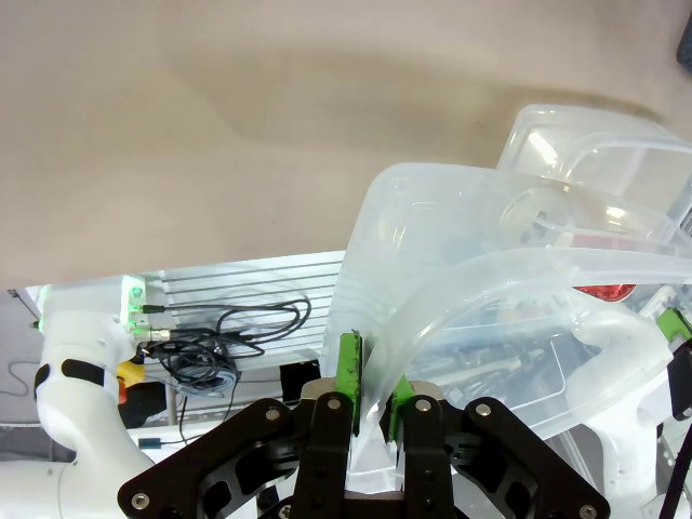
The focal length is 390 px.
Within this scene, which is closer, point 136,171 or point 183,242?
point 136,171

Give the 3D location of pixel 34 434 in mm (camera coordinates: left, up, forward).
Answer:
(2432, -1314, 2136)

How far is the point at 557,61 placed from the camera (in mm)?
302

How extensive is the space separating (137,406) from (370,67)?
0.803 m

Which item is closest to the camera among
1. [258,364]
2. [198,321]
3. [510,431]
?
[510,431]

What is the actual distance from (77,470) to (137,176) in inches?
12.14

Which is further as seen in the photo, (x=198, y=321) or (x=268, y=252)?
(x=198, y=321)

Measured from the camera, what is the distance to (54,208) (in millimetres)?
274

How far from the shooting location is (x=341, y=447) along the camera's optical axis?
0.089 meters

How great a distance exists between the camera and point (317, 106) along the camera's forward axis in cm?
28.8

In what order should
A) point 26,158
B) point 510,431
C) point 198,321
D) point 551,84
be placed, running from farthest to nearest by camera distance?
point 198,321, point 551,84, point 26,158, point 510,431

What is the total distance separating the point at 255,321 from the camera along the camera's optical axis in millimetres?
695

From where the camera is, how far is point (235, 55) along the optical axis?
9.41 inches

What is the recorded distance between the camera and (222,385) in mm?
762

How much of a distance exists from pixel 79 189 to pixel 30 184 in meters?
0.048

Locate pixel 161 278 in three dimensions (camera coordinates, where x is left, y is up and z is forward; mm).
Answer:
(280, -20, 549)

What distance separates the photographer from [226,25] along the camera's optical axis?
0.724ft

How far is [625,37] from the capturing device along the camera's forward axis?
0.947ft

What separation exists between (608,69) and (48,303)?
757mm

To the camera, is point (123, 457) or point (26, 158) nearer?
point (26, 158)

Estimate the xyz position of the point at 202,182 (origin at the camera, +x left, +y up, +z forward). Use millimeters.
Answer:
(120, 70, 309)

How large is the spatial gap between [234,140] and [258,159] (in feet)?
0.092

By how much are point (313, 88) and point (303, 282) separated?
42.3 cm
